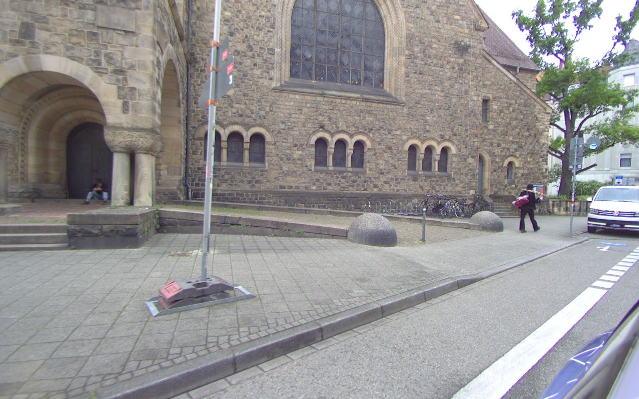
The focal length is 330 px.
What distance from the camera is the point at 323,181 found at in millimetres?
16702

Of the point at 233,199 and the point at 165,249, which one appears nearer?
the point at 165,249

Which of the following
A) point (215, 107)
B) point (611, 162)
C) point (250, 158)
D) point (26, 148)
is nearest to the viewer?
point (215, 107)

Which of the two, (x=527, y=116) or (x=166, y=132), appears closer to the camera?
(x=166, y=132)

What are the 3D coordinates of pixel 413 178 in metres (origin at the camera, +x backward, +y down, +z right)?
(-18.04, -0.93, 5.36)

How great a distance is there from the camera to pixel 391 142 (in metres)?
17.7

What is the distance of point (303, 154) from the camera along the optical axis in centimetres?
1634

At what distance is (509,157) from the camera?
830 inches

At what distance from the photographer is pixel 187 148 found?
1477 cm

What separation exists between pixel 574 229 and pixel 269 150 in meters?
13.5

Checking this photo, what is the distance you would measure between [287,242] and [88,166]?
1025 cm

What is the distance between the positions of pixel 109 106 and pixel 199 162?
7323 mm

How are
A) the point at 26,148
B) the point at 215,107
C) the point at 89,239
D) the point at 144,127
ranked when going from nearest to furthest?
1. the point at 215,107
2. the point at 89,239
3. the point at 144,127
4. the point at 26,148

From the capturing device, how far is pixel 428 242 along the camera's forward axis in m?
9.10

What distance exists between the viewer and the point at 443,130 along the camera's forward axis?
18541mm

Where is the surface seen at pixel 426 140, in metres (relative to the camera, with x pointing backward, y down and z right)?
(-18.24, -2.92, 6.15)

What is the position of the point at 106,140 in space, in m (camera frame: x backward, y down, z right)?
(-7.77, -1.24, -4.93)

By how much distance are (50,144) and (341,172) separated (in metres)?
12.2

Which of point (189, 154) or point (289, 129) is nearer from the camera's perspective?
point (189, 154)

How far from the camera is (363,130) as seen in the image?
56.4 feet

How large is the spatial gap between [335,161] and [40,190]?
12332 mm

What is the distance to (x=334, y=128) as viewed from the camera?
1679 cm

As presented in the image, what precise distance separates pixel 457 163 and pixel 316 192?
27.9 ft
